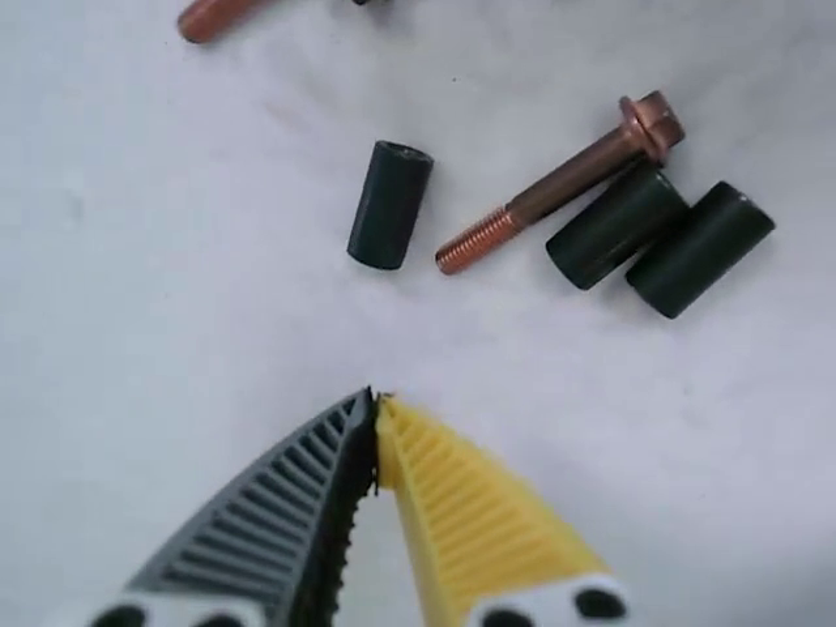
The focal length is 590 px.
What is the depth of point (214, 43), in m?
0.193
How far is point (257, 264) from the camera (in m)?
0.210
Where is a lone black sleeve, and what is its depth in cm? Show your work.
Location: (389, 204)
Endpoints: (370, 265), (406, 147)
Apparent size = sqrt((406 - 370)**2 + (265 - 147)**2) = 123 px
Physical size ~ 3.7 cm
Distance from the camera = focal length * physical size / apparent size = 590 * 3.7 / 123 = 17.7 cm
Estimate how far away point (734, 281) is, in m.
0.163
